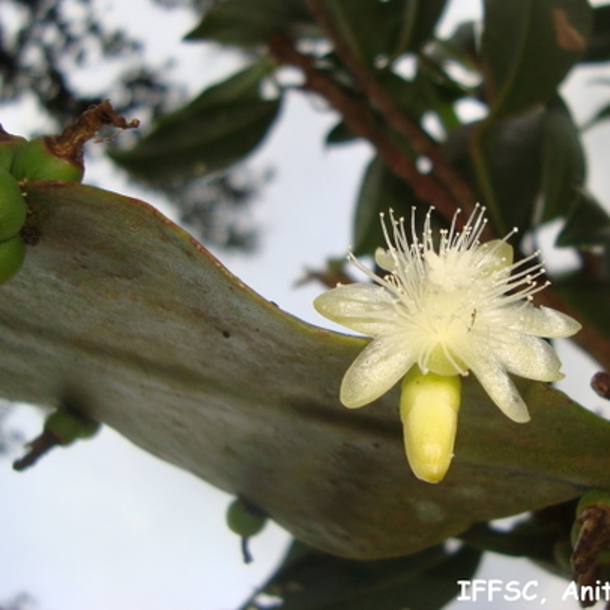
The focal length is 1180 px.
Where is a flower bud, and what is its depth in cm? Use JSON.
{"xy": [430, 421], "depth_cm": 8.5}
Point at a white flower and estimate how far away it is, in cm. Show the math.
Location: (446, 316)
Opposite edges: (317, 301), (579, 328)
Span in pixels = √((579 - 317)² + (328 - 301)²) = 263 px
Physical span ≈ 2.1 cm
Distance from the camera = focal length · physical span / span in pixels = 1180 · 2.1 / 263 = 9.4 cm
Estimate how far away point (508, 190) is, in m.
0.134
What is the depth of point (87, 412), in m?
0.101
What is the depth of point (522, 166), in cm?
13.5
